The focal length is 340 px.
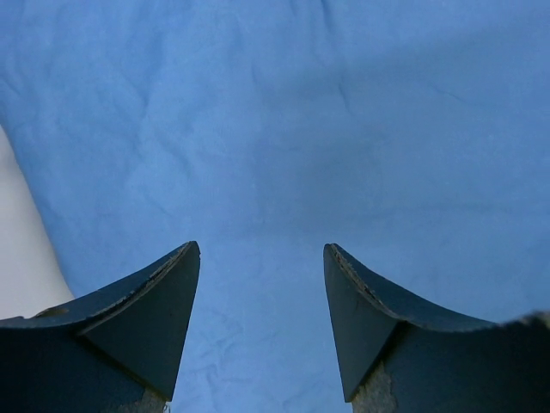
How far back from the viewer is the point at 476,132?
0.866 ft

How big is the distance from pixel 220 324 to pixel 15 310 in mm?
210

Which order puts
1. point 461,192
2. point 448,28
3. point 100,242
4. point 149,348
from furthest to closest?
point 100,242 → point 461,192 → point 448,28 → point 149,348

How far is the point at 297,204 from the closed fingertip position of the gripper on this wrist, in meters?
0.160

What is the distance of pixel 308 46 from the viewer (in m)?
0.265

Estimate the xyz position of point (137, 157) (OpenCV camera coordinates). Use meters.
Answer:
(-0.128, -0.050, 0.317)

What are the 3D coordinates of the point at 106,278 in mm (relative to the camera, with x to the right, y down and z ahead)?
(-183, 74, 368)

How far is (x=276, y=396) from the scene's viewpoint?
0.377 meters

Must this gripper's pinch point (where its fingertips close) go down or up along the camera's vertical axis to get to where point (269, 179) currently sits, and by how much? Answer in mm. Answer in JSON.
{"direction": "up", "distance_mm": 45}

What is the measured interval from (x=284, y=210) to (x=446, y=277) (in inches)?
6.21

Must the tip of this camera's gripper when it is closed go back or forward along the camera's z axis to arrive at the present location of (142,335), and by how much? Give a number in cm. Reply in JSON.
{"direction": "back", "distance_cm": 6.3}

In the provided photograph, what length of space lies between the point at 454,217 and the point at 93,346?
0.292 metres

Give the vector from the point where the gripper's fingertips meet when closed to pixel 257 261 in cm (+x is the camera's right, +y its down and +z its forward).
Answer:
(-1.0, 3.3, 18.0)

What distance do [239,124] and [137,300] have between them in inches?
9.06

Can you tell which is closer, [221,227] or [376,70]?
[376,70]

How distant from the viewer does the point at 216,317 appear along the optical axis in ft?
1.175

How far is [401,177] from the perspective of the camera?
0.283 meters

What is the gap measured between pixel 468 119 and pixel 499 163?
0.045 m

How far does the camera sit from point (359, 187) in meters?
0.291

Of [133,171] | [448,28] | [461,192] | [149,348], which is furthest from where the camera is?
[133,171]

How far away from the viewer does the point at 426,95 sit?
262mm

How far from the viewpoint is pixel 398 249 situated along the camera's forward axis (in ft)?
0.989

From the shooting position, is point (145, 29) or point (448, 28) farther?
point (145, 29)

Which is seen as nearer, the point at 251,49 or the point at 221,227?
the point at 251,49

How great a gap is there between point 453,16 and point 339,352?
254 millimetres

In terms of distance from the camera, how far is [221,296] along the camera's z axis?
348 mm

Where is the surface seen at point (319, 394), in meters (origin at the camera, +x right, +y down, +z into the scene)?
(0.050, 0.200, 0.364)
